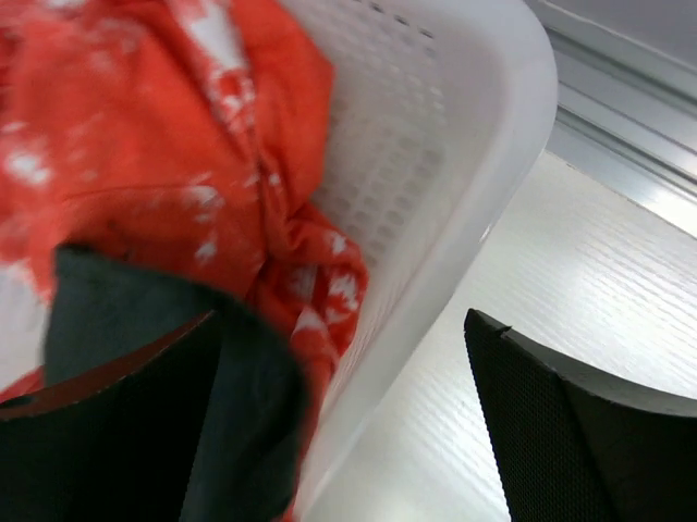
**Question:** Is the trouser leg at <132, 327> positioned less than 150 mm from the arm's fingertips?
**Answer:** Yes.

